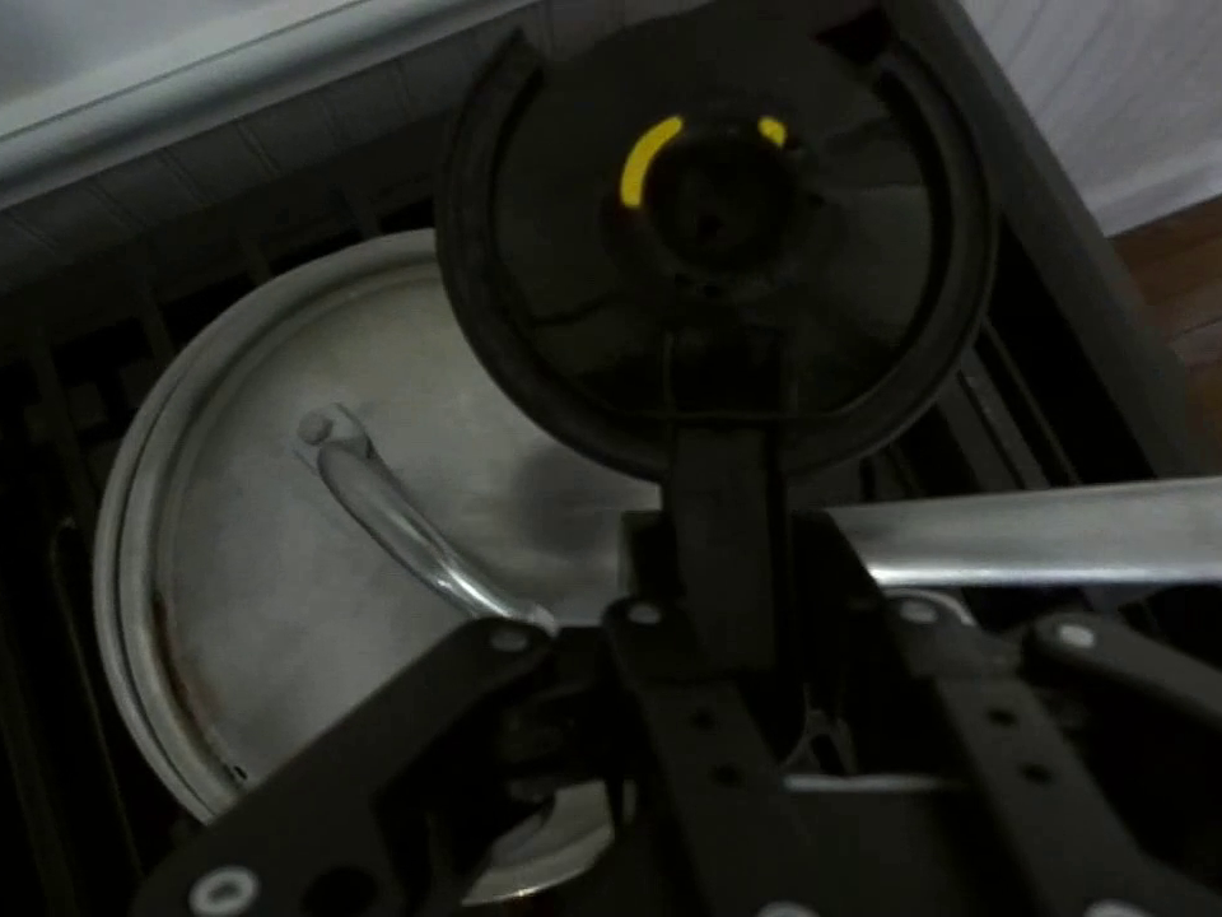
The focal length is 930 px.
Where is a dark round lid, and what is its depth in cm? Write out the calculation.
Pixel: (714, 218)
Edge pixels: (452, 299), (985, 192)
Span in the image = sqrt((985 - 452)^2 + (299 - 192)^2) = 544 px
True span ≈ 9.6 cm
Distance = focal length * true span / span in the image = 930 * 9.6 / 544 = 16.4 cm
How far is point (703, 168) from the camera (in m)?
0.166
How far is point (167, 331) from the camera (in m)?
0.405
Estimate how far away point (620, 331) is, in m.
0.169
